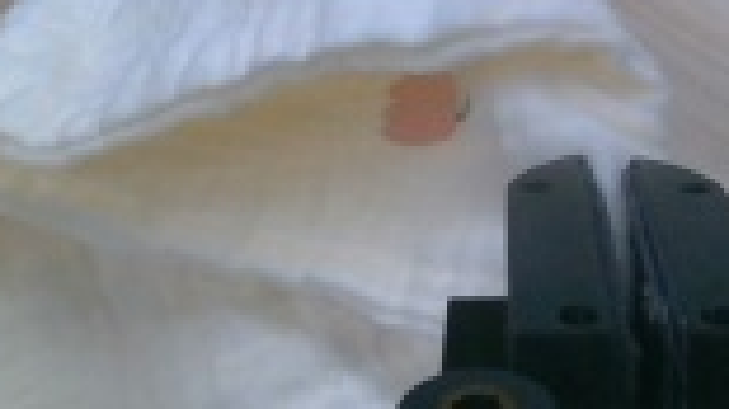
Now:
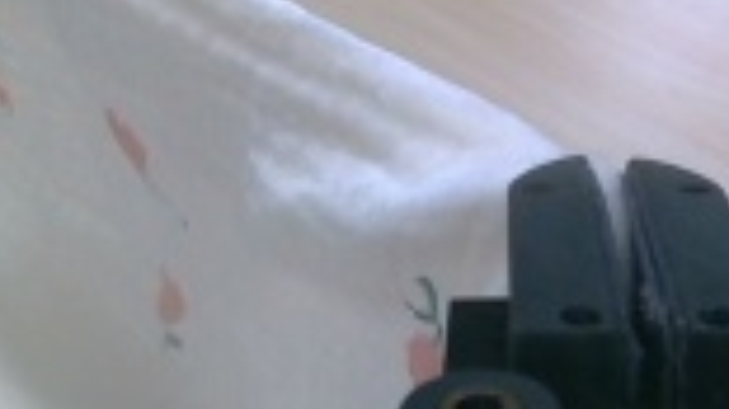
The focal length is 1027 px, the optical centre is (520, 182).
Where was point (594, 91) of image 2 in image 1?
out of view
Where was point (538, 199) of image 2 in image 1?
on the gripper
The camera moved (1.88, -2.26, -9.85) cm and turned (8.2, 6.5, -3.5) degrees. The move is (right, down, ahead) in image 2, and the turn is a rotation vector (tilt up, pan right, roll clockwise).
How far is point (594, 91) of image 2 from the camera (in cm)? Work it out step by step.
Same point in image 1: out of view, so can't triangulate
Depth ≈ 37.7 cm
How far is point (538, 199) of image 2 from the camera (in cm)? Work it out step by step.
Same point in image 1: it moves with the camera, so can't triangulate
Depth ≈ 9.9 cm
